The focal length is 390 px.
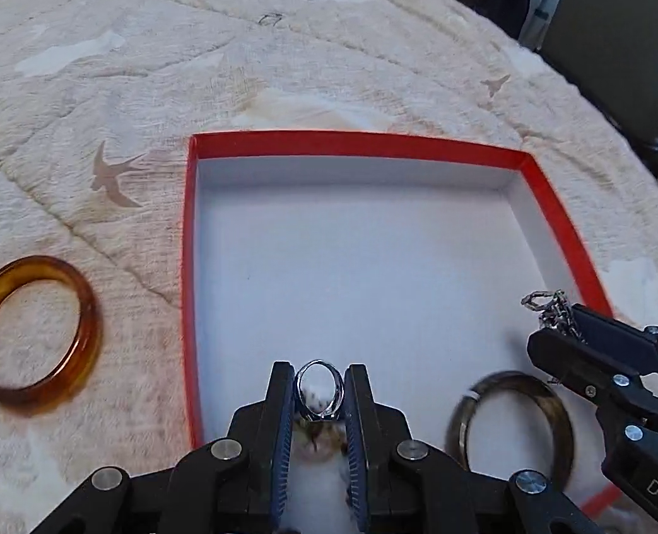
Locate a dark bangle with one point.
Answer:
[555,420]

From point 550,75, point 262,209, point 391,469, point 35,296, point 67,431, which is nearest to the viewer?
point 391,469

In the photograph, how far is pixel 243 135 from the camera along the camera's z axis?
0.576 ft

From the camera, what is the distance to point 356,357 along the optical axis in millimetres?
170

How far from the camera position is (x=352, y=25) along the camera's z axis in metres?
0.37

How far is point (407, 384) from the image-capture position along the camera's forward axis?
0.17m

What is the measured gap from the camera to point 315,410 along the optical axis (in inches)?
5.45

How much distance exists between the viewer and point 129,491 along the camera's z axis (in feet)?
0.20

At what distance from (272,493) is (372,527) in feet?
0.07

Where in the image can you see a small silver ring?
(320, 393)

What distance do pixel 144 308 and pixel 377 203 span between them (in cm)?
13.7

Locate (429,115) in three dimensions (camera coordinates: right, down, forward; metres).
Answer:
(0.079, -0.119, 0.280)

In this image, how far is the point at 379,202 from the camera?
22.1cm

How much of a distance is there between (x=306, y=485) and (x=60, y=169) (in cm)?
21.4

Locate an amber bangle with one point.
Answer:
[82,313]

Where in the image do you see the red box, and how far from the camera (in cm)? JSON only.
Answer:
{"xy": [188, 249], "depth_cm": 15.0}

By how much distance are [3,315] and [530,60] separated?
57.6 centimetres

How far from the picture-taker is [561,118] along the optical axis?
0.35 meters

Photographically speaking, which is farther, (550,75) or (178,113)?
(550,75)

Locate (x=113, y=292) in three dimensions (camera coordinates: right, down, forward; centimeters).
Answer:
(-9.8, 1.1, 15.8)

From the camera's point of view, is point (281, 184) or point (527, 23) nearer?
point (281, 184)
